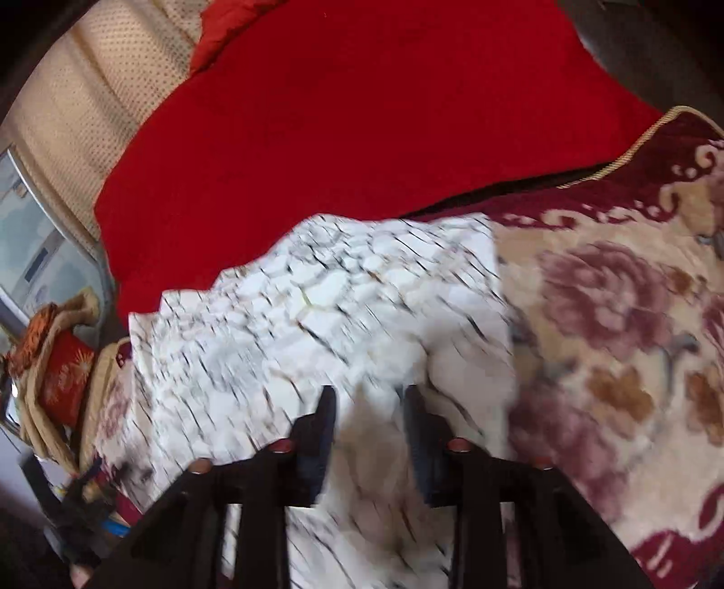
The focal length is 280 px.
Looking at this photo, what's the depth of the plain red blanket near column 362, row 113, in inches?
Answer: 13.5 inches, roughly.
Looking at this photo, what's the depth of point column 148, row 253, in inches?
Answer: 22.2 inches, roughly.
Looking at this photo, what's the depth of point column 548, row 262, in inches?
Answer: 8.9 inches, roughly.
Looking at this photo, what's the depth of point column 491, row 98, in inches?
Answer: 10.9 inches, roughly.
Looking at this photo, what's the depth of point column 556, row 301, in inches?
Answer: 7.9 inches, roughly.
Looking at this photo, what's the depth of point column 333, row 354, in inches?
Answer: 7.6 inches, roughly.
